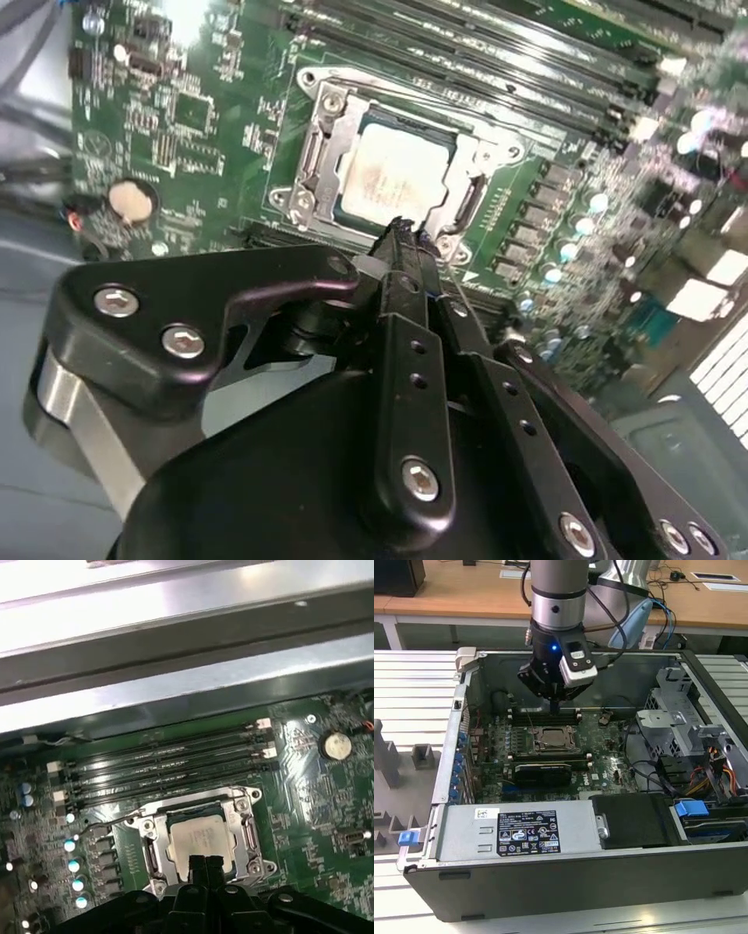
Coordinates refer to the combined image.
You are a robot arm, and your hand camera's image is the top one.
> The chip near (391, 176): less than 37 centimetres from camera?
yes
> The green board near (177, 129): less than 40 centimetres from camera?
yes
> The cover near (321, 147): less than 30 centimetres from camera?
yes
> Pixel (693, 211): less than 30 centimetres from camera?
yes
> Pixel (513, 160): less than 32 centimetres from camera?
yes
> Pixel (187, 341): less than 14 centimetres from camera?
yes
